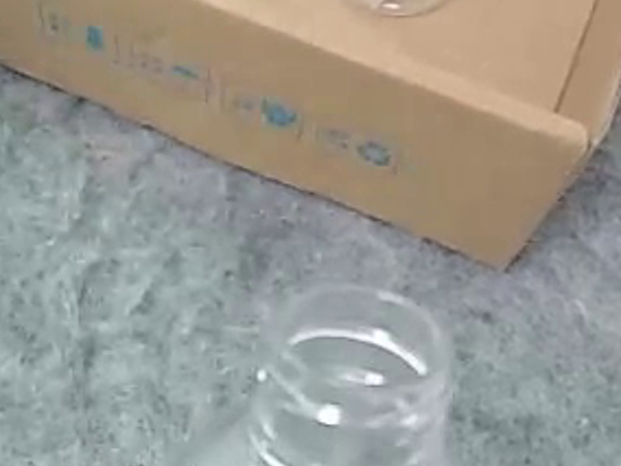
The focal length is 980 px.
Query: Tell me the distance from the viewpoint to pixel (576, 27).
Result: 28.3 cm.
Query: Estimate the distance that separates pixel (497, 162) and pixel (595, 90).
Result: 3.2 cm.
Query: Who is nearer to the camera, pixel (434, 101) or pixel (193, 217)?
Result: Pixel (434, 101).
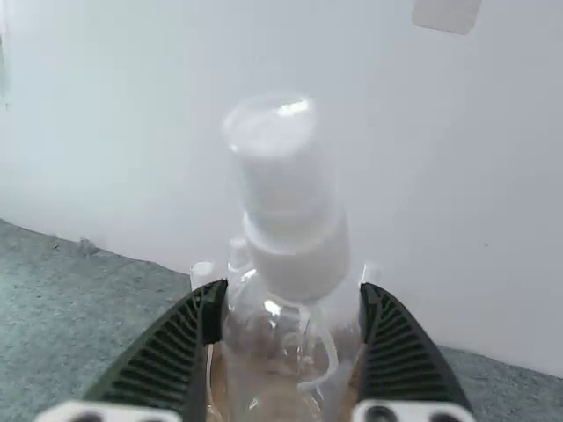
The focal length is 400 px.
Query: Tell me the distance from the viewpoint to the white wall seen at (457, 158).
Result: 42.2 cm.
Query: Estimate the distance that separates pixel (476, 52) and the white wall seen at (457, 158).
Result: 10.5 cm.
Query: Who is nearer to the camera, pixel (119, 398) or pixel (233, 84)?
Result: Pixel (119, 398).
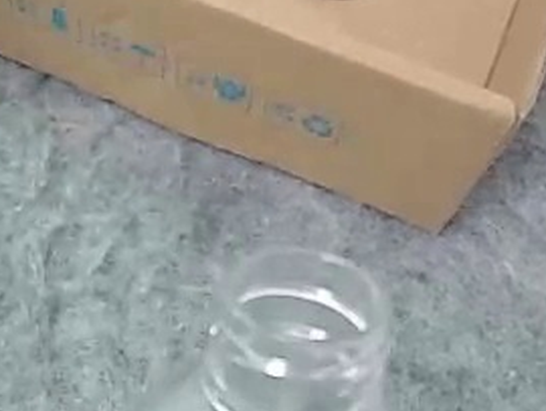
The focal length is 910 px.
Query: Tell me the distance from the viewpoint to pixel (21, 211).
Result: 23.0 cm.
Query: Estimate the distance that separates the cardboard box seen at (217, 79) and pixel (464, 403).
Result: 9.8 cm.
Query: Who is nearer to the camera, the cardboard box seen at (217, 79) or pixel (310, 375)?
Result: Pixel (310, 375).
